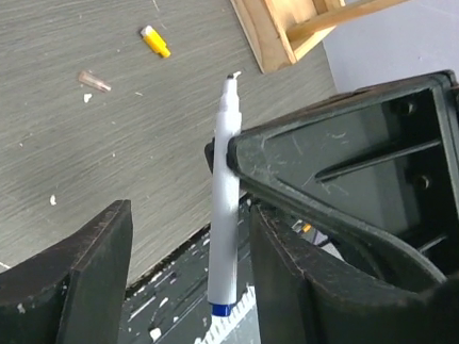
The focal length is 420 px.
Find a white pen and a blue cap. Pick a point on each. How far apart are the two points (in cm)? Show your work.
White pen: at (222, 287), depth ≈ 14.1 cm
Blue cap: at (222, 311), depth ≈ 14.2 cm
Offset in the image plane ≈ 0.8 cm
Depth offset = 14.2 - 14.1 = 0.1 cm
Distance = √(offset in the image plane² + depth offset²) = √(0.8² + 0.1²) = 0.8 cm
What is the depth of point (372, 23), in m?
0.751
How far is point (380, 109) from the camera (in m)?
0.159
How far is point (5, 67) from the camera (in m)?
0.360
